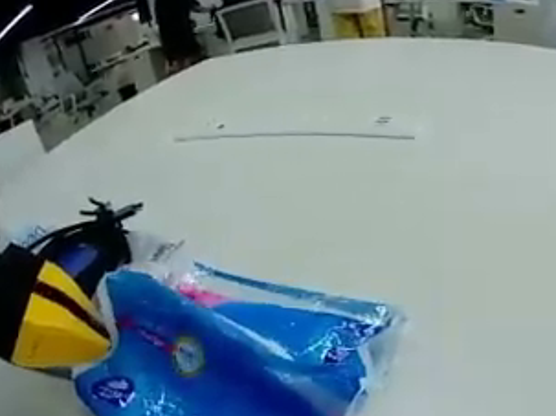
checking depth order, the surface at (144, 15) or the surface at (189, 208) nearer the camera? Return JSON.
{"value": "surface at (189, 208)"}
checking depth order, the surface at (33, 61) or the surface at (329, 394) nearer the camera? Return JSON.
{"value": "surface at (329, 394)"}
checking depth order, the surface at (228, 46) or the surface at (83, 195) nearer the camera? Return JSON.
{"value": "surface at (83, 195)"}
